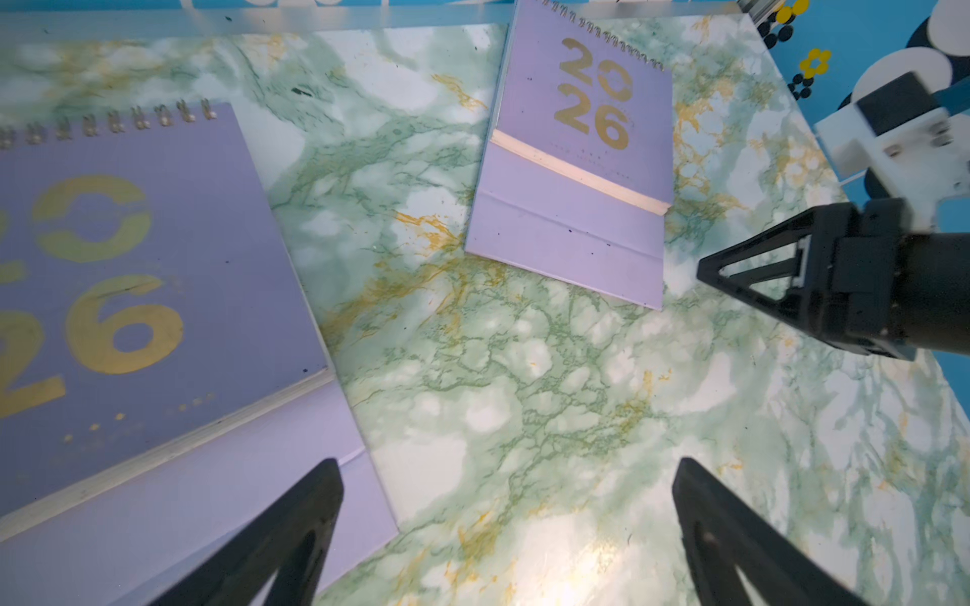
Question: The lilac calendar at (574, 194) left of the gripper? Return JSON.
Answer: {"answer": false}

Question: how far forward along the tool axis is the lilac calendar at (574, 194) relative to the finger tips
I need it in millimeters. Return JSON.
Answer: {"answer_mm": 187}

